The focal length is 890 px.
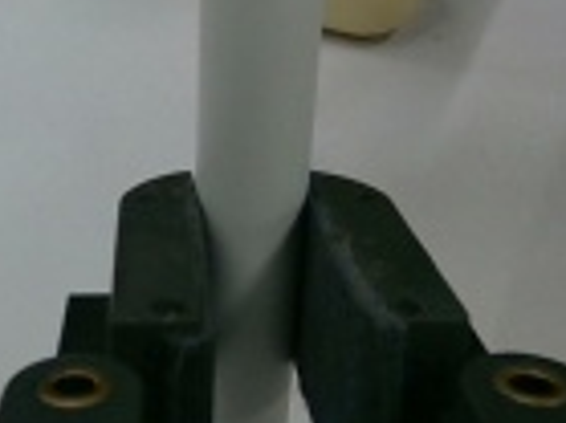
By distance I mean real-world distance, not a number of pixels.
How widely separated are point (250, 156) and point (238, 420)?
0.120 ft

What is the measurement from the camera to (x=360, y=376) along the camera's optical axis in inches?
3.14

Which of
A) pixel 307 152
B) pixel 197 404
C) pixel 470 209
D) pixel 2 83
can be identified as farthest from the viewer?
pixel 2 83

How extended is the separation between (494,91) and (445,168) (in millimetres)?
60

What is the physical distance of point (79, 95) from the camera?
358 millimetres

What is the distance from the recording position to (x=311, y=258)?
9.8 centimetres

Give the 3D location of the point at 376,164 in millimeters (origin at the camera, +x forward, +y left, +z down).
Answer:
(340, -34, -18)

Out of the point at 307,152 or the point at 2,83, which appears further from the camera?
the point at 2,83

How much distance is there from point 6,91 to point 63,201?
75 mm

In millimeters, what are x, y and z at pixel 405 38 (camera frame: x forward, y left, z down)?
(408, -54, -79)

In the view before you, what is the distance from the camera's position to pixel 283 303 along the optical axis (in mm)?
102

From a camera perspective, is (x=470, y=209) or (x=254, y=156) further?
(x=470, y=209)

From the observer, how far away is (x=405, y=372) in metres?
0.08

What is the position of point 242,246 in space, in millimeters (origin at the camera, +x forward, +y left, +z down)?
(97, 5, 4)

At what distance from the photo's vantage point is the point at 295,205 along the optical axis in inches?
3.81

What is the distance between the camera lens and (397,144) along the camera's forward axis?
35.1 cm

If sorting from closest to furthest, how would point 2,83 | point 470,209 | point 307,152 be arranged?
point 307,152 → point 470,209 → point 2,83

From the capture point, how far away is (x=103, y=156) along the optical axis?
1.087 ft

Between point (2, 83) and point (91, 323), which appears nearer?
point (91, 323)

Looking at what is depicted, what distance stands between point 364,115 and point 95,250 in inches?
5.05

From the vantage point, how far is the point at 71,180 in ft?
1.05

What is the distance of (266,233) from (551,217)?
0.25 meters

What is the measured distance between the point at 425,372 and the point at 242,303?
28 mm
